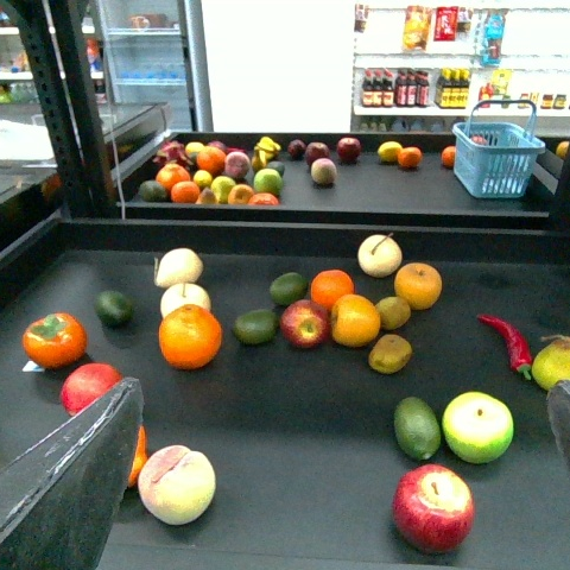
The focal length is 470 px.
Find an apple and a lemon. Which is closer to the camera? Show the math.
Apple: at (434, 504), depth ≈ 47.0 cm
Lemon: at (388, 151), depth ≈ 170.1 cm
Compare the depths: 47.0 < 170.1
Closer to the camera: apple
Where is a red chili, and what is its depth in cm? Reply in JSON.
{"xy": [520, 359], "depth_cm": 72.8}
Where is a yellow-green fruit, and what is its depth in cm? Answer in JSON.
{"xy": [559, 361], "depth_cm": 67.6}
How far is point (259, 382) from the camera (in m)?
0.712
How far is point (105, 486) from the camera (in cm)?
8.5
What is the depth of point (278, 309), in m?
0.886
